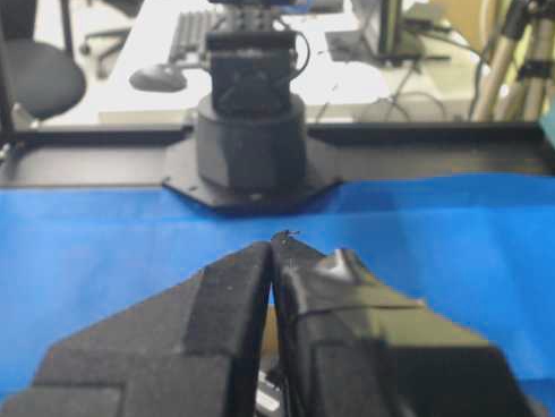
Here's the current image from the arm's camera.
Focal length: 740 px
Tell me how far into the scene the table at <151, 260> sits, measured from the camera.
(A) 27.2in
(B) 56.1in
A
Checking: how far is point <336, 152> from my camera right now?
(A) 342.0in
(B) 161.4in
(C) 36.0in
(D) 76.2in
C
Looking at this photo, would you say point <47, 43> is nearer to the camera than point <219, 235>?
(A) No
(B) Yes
A
